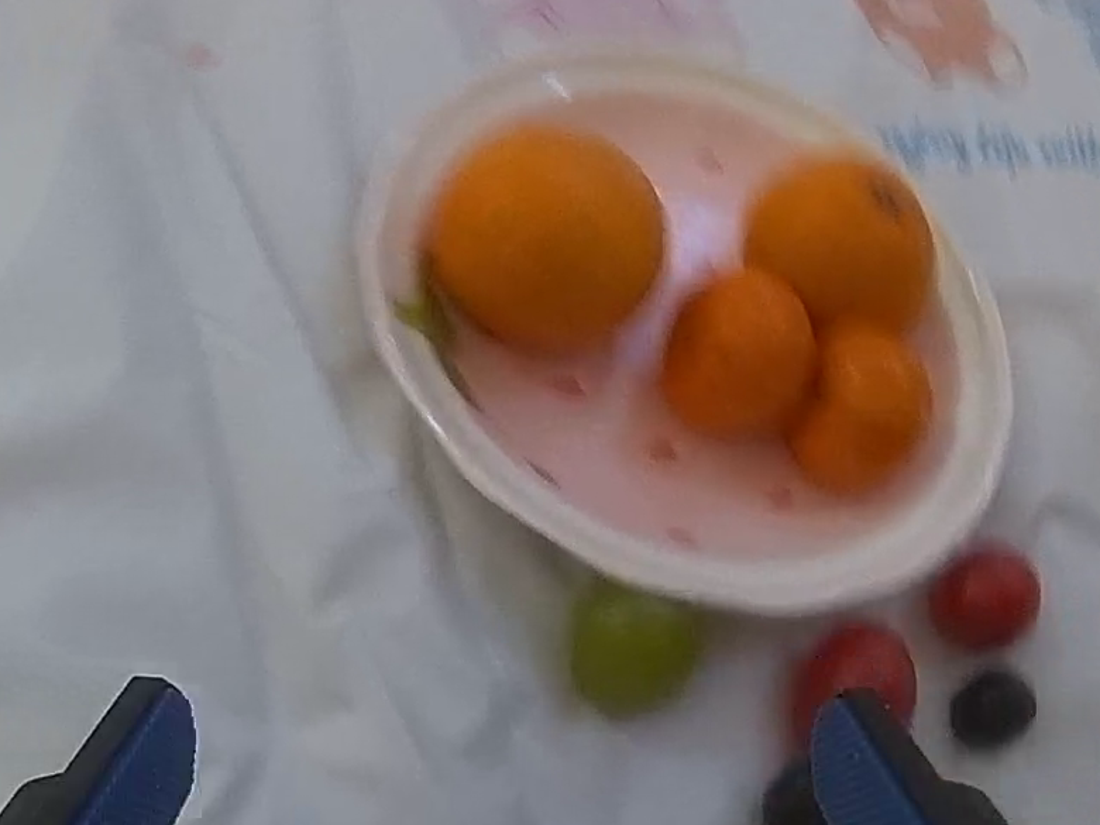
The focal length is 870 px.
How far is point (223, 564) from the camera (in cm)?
19.1
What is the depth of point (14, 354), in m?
0.192
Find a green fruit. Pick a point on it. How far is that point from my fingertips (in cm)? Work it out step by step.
Where the fingertips would meet: at (499, 686), depth ≈ 13.1 cm
Green fruit: at (629, 648), depth ≈ 18.9 cm
Forward = object depth - fingertip depth = 18.9 - 13.1 = 5.8 cm
Right of the fingertips ≈ 2.9 cm
Down from the fingertips ≈ 0.7 cm
Straight-line distance = √(forward² + right² + down²) = √(5.8² + 2.9² + 0.7²) = 6.5 cm
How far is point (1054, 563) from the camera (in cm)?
23.3
